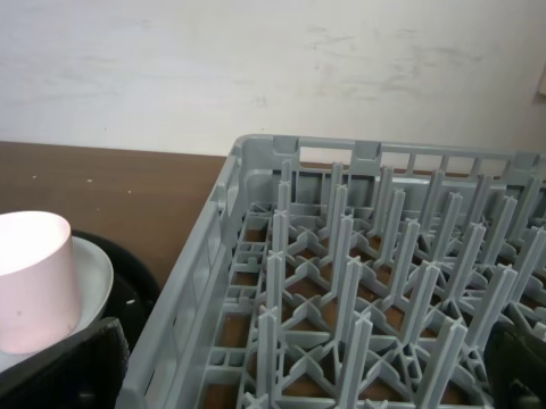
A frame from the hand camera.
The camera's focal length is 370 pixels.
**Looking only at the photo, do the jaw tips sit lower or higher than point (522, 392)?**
Higher.

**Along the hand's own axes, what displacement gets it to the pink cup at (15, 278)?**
Left: 183 mm; down: 70 mm; forward: 119 mm.

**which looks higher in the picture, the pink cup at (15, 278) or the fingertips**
The pink cup at (15, 278).

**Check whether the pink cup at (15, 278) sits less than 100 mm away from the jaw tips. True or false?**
False.

